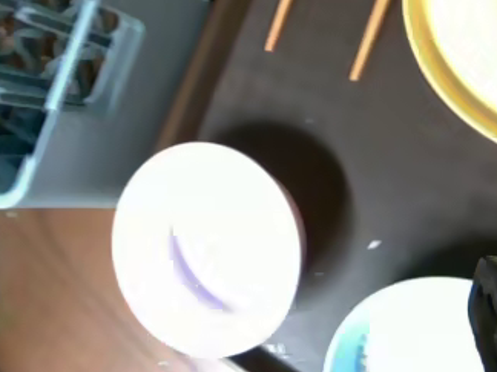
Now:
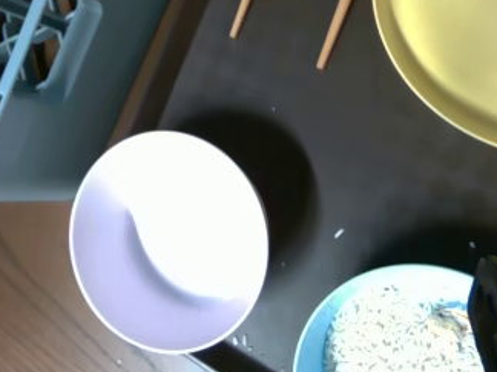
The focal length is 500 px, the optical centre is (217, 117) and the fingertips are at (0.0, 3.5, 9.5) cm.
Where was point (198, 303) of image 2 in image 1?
[235, 310]
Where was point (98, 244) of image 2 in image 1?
[139, 250]
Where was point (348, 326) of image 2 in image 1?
[380, 335]
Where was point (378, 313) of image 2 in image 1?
[410, 323]
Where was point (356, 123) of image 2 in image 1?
[391, 135]
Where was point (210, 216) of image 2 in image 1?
[247, 226]
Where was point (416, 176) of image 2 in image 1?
[454, 190]
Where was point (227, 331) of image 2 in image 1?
[263, 337]
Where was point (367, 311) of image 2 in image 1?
[399, 321]
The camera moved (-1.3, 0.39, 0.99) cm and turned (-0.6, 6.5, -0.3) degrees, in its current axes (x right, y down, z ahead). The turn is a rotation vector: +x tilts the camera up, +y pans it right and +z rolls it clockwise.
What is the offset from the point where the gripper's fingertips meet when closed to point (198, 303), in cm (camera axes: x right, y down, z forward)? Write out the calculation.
Match in image 1: (235, 310)
Lens distortion: small
With the camera's turn undone = (235, 310) rotated by (0.6, -6.5, 0.3) degrees = (177, 304)
Parallax in x = 177 - 198 = -21 px
Pixels from centre = 177 - 217 = -40 px
Depth = (focal length × move right - pixels from centre × move ahead) / parallax = (500 × (-1.3) - (-40) × 0.99) / (-21) = (-650 - (-39.6)) / (-21) = -610.4 / (-21) = 29.1 cm
Right of the camera = (x - centre x) × depth / focal length = (198 - 217) × 29.1 / 500 = -1.1 cm
Down from the camera = (y - centre y) × depth / focal length = (303 - 117) × 29.1 / 500 = 10.8 cm
From the fingertips = (right, down, depth) - fingertips = (-1.1, 10.8, 29.1) - (0.0, 3.5, 9.5) = (-1.1, 7.3, 19.6) cm
Would closing now pinch that exact spot? no
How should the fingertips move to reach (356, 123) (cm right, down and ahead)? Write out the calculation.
Match in image 1: (391, 135)
Lens distortion: small
With the camera's turn undone = (391, 135) rotated by (0.6, -6.5, 0.3) degrees = (329, 130)
Parallax in x = 329 - 356 = -27 px
Pixels from centre = 329 - 217 = 112 px
Depth = (focal length × move right - pixels from centre × move ahead) / parallax = (500 × (-1.3) - 112 × 0.99) / (-27) = (-650 - 110.88) / (-27) = -760.88 / (-27) = 28.2 cm
Right of the camera = (x - centre x) × depth / focal length = (356 - 217) × 28.2 / 500 = 7.8 cm
Down from the camera = (y - centre y) × depth / focal length = (123 - 117) × 28.2 / 500 = 0.3 cm
From the fingertips = (right, down, depth) - fingertips = (7.8, 0.3, 28.2) - (0.0, 3.5, 9.5) = (7.8, -3.2, 18.7) cm
Would closing now pinch that exact spot? no
